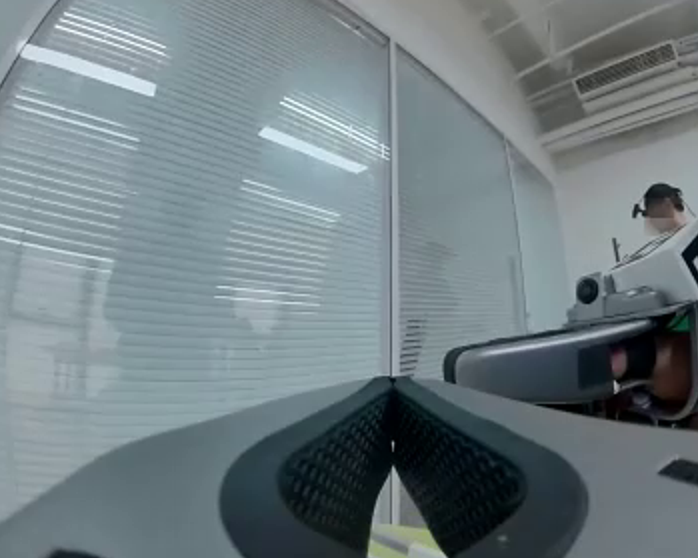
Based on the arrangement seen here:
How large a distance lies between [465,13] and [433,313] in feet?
7.386

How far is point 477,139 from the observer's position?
1.403m

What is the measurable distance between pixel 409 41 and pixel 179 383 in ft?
5.164

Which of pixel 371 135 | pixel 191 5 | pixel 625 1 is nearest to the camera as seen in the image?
pixel 191 5

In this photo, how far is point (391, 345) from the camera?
2.965 ft

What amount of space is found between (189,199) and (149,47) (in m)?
0.401

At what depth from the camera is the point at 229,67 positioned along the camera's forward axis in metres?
0.663

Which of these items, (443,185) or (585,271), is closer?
(443,185)

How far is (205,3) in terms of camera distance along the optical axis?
60.7 centimetres

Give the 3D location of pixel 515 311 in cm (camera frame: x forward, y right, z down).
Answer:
(144.2, 85.7, 18.9)

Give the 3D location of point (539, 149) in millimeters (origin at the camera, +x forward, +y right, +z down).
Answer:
(2107, 1619, -1085)

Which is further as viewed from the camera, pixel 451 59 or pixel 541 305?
pixel 541 305

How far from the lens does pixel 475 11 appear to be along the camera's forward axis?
165.9 centimetres

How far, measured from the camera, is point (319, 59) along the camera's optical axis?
0.837 m

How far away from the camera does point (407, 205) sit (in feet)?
3.295

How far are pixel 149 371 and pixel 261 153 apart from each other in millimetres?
554

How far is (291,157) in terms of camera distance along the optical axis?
769 millimetres
